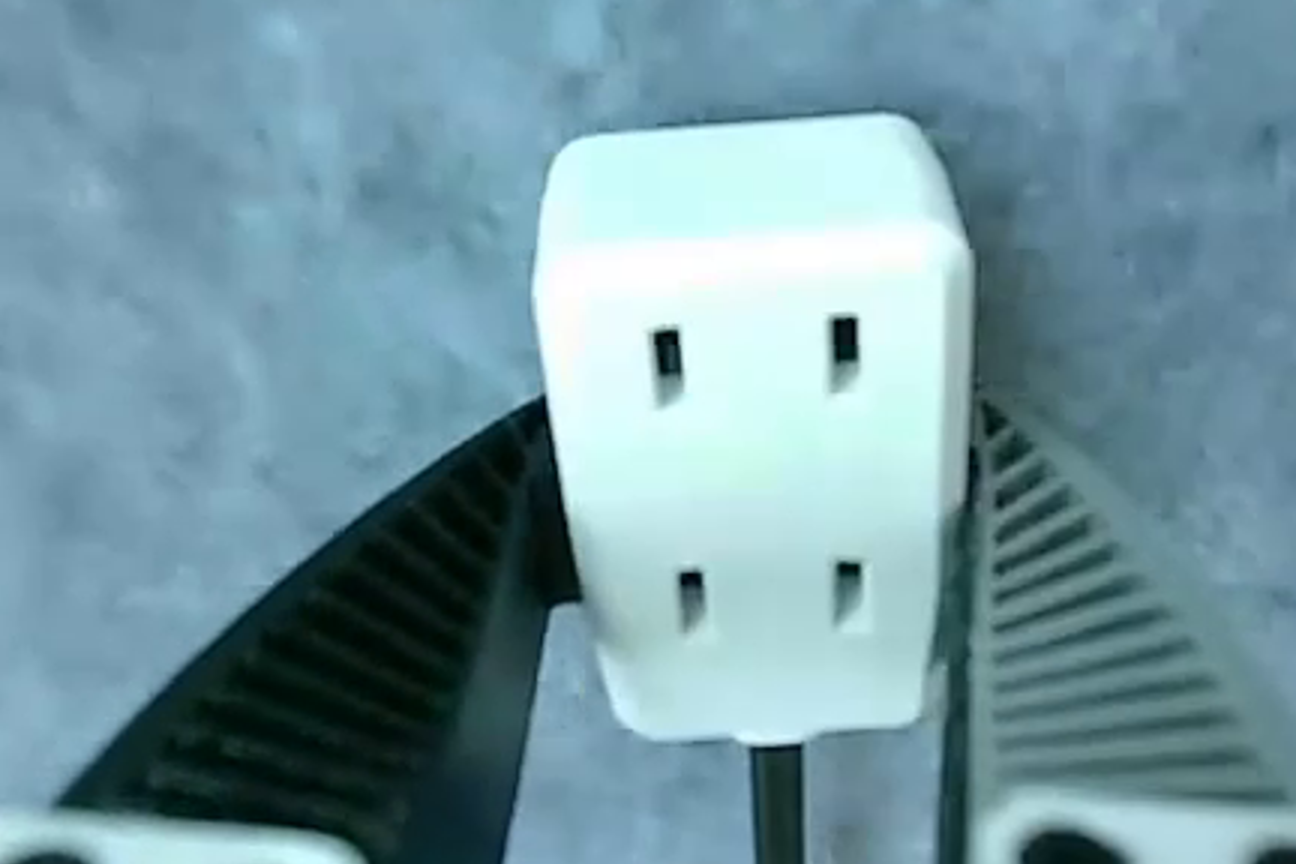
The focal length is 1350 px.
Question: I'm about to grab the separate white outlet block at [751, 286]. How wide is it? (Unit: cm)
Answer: roughly 3.1 cm

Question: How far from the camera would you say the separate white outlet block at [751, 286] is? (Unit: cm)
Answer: roughly 9.5 cm

